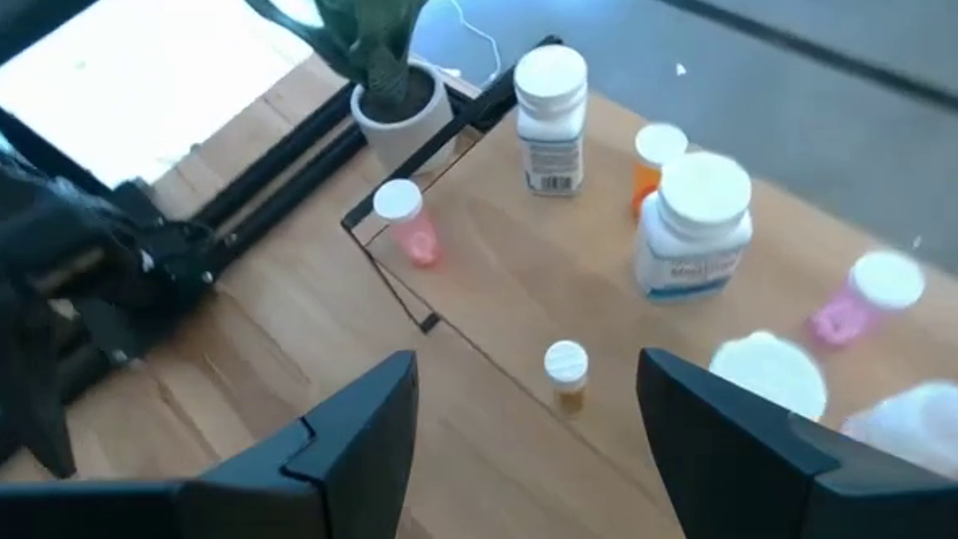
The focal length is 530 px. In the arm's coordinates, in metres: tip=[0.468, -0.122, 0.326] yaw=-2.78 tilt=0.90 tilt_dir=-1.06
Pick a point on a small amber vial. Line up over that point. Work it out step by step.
Small amber vial: at (567, 354)
Spot straight below the gripper: (585, 521)
Error right in the picture ≈ 0.003 m
Error up in the picture ≈ 0.046 m
Picture right, in the arm's axes = (cos(yaw), sin(yaw)) = (cos(-2.78), sin(-2.78)) = (-0.935, -0.354)
Picture up, in the arm's axes = (-sin(yaw), cos(yaw)) = (0.354, -0.935)
Move = error right × picture right + error up × picture up = 0.003 × (-0.935, -0.354) + 0.046 × (0.354, -0.935) = (0.013, -0.044) m
New position = tip + move = (0.468, -0.122) + (0.013, -0.044) = (0.481, -0.166) m
Distance to move = √(0.013² + (-0.044)²) = 0.046 m
Lined up before moving (within 0.02 m)? 0.046 ≥ 0.02, so no
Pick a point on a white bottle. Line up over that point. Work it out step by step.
White bottle: at (552, 67)
Spot straight below the gripper: (585, 521)
Error right in the picture ≈ 0.009 m, after correcting for the viewing angle (in raw pixels, the point is left of the landing spot)
Error up in the picture ≈ 0.202 m
Picture right, in the arm's axes = (cos(yaw), sin(yaw)) = (cos(-2.78), sin(-2.78)) = (-0.935, -0.354)
Picture up, in the arm's axes = (-sin(yaw), cos(yaw)) = (0.354, -0.935)
Move = error right × picture right + error up × picture up = 0.009 × (-0.935, -0.354) + 0.202 × (0.354, -0.935) = (0.063, -0.192) m
New position = tip + move = (0.468, -0.122) + (0.063, -0.192) = (0.531, -0.314) m
Distance to move = √(0.063² + (-0.192)²) = 0.202 m
Lined up before moving (within 0.02 m)? 0.202 ≥ 0.02, so no
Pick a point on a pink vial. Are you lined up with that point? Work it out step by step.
Pink vial: at (398, 197)
Spot straight below the gripper: (585, 521)
Error right in the picture ≈ -0.081 m
Error up in the picture ≈ 0.144 m
Picture right, in the arm's axes = (cos(yaw), sin(yaw)) = (cos(-2.78), sin(-2.78)) = (-0.935, -0.354)
Picture up, in the arm's axes = (-sin(yaw), cos(yaw)) = (0.354, -0.935)
Move = error right × picture right + error up × picture up = -0.081 × (-0.935, -0.354) + 0.144 × (0.354, -0.935) = (0.127, -0.106) m
New position = tip + move = (0.468, -0.122) + (0.127, -0.106) = (0.595, -0.228) m
Distance to move = √(0.127² + (-0.106)²) = 0.165 m
Lined up (within 0.02 m)? 0.165 ≥ 0.02, so no
